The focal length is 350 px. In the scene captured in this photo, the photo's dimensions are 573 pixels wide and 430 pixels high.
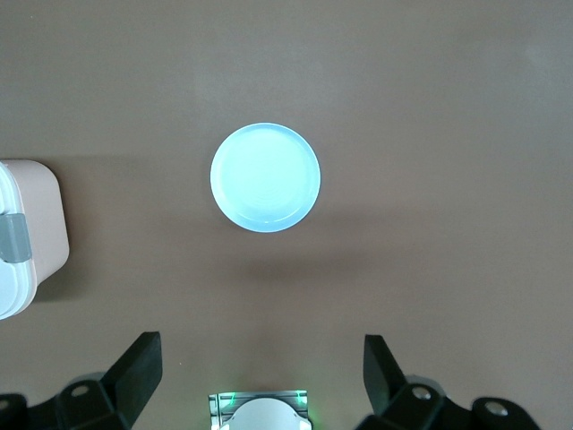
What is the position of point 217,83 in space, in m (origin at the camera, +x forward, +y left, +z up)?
(0.565, 0.117, 0.217)

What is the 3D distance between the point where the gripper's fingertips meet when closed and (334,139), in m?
0.476

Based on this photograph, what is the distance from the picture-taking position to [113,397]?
112 millimetres

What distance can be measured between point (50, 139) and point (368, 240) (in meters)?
0.574

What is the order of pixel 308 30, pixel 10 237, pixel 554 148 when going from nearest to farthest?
1. pixel 10 237
2. pixel 308 30
3. pixel 554 148

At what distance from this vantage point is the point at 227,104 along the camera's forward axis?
1.879 feet

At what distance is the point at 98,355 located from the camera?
66.4 cm

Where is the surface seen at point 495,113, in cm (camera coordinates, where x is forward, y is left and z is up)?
(59.1, -35.5, 17.7)

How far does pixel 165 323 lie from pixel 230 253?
0.190 metres

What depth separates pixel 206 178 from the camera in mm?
598

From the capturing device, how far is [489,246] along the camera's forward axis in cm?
64.3

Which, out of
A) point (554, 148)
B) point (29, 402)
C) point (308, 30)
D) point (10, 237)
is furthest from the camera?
point (29, 402)

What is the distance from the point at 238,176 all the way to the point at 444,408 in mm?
527

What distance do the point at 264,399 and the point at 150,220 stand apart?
0.410 meters

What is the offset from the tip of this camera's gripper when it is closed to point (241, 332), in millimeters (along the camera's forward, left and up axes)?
(499, 80, -163)

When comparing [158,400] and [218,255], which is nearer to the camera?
[218,255]

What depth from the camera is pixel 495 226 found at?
63.5 centimetres

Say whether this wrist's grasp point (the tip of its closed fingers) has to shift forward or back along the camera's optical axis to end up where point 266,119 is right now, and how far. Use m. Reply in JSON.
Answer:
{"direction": "forward", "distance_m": 0.417}

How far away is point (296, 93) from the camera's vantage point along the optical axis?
0.573 m

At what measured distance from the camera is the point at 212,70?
56.0cm

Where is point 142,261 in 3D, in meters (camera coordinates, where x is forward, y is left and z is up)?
(0.626, 0.265, -0.081)

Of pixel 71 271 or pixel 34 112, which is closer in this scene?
pixel 34 112

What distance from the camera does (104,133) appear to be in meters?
0.576

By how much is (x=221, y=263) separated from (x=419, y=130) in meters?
0.420

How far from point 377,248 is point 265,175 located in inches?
9.60

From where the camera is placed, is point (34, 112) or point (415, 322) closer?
point (34, 112)

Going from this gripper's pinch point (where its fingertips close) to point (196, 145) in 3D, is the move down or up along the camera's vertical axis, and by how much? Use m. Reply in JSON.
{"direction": "up", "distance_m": 0.180}
